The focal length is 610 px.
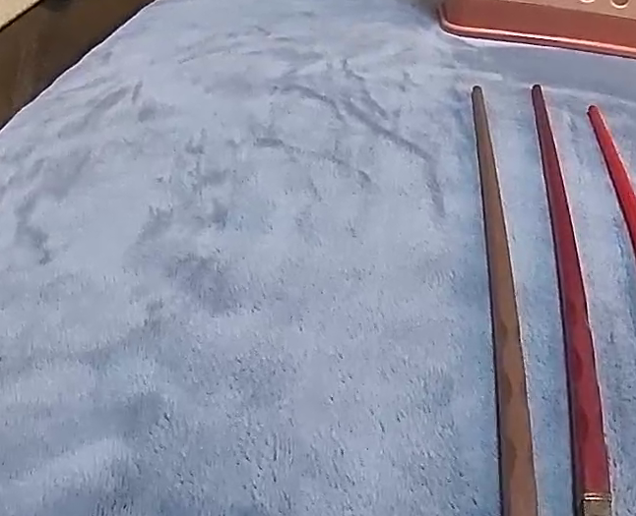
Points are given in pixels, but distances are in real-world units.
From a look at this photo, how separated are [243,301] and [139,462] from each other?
5.5 cm

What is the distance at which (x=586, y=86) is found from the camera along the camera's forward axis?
0.867 feet

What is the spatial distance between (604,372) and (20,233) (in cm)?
20.3

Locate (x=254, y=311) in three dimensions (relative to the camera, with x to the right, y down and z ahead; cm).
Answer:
(-1.8, 1.4, 16.7)

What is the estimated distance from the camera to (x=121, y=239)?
0.652 feet

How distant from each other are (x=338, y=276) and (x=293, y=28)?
0.695ft

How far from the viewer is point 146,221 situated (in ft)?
0.670

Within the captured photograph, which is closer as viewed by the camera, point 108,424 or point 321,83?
point 108,424

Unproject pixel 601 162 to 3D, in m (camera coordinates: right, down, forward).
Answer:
(0.106, -0.041, 0.214)

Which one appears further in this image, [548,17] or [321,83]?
[548,17]

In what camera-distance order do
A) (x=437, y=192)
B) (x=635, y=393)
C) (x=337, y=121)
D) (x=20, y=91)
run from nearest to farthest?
1. (x=635, y=393)
2. (x=437, y=192)
3. (x=337, y=121)
4. (x=20, y=91)

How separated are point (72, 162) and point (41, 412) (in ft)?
0.429

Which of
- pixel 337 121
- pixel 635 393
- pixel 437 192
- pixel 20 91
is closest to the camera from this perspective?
pixel 635 393

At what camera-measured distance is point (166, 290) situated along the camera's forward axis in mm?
177

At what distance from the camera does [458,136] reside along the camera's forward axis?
0.755 ft

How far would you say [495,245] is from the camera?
18.0 centimetres

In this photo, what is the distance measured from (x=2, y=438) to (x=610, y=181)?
0.216m

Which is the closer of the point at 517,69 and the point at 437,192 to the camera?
the point at 437,192

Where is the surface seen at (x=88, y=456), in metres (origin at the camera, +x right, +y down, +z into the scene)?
(-0.058, 0.046, 0.137)

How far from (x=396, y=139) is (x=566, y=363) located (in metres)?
0.117

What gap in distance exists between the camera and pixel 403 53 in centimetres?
29.5

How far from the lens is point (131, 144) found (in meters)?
0.248

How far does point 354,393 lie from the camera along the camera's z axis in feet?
0.472
